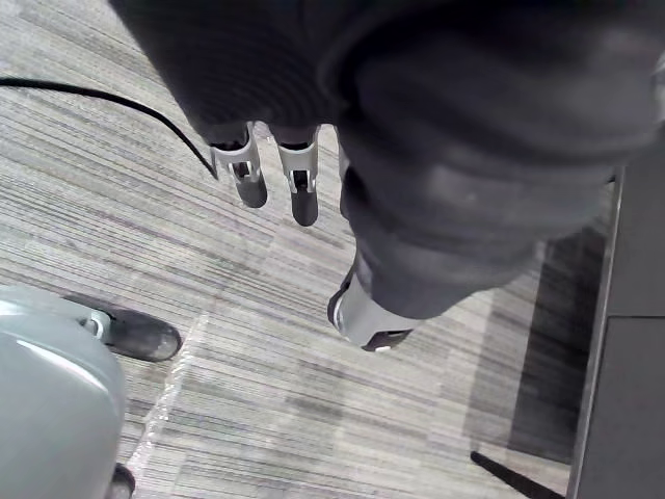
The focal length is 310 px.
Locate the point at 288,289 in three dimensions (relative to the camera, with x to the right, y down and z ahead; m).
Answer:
(-0.104, 0.057, 0.617)

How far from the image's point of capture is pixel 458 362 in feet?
2.515

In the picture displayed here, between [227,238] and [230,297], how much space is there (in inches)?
4.33

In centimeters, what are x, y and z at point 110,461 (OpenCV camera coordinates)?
(-16.9, 14.7, 22.9)

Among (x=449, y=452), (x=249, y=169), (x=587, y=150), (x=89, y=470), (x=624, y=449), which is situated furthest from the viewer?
(x=449, y=452)

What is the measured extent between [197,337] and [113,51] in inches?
20.41

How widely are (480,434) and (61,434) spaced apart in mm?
844

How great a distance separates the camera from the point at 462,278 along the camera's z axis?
7.1 centimetres

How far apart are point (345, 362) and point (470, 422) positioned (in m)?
0.375

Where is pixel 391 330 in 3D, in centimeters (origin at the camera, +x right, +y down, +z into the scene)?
(1.6, 2.2, 9.7)

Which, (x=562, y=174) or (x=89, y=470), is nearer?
(x=562, y=174)

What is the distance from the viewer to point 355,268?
94 mm

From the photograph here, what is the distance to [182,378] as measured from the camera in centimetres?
53.4

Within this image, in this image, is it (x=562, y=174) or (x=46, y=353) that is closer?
(x=562, y=174)

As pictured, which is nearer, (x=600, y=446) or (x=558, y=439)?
(x=600, y=446)

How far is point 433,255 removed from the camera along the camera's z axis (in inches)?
2.63

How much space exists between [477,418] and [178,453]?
663 mm

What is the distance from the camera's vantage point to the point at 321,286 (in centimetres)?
64.3

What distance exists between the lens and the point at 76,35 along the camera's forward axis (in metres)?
0.518

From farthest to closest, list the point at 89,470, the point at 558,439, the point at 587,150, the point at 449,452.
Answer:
the point at 558,439, the point at 449,452, the point at 89,470, the point at 587,150

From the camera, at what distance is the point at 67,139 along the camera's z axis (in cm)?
50.2

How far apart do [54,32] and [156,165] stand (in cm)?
26.4

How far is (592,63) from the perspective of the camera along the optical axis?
0.039 metres
